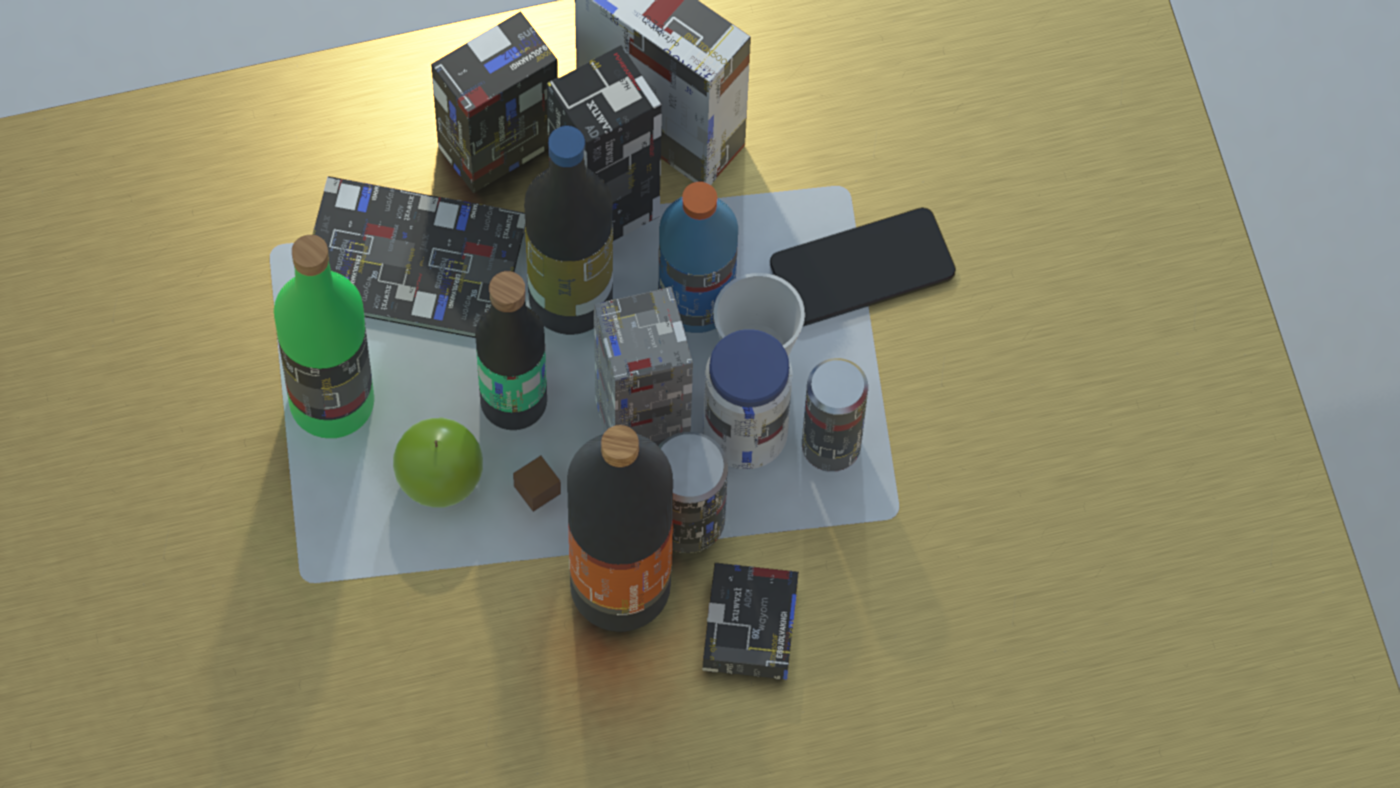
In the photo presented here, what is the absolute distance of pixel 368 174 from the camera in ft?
13.136

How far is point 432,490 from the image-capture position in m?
3.817

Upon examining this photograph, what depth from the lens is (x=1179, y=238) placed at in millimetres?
3990

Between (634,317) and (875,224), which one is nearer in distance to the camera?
(634,317)

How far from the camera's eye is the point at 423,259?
3.956 meters

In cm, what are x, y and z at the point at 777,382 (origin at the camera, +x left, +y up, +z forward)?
(-6.6, 1.0, 376.4)

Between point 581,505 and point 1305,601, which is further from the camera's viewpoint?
point 1305,601

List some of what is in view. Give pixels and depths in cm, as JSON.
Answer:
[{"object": "box", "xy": [750, 620], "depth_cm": 380.0}, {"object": "phone", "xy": [866, 264], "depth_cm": 396.4}]

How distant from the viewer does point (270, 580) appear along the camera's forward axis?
3840 millimetres

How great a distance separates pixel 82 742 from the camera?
148.67 inches

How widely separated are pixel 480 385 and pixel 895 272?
1.300 ft

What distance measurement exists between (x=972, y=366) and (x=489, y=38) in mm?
520

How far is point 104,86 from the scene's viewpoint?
4.816 meters

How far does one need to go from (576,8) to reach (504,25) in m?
0.066

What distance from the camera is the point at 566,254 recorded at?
3.790 m

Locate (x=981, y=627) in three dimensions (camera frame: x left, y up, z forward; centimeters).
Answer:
(-24.5, -20.3, 383.2)

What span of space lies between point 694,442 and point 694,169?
1.071 ft
